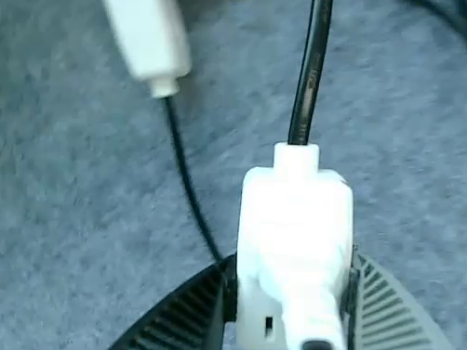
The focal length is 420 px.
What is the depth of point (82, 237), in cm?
23.1
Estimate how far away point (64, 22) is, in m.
0.199
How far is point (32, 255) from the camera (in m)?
0.242
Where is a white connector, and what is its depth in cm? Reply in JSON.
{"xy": [296, 218], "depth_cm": 11.7}
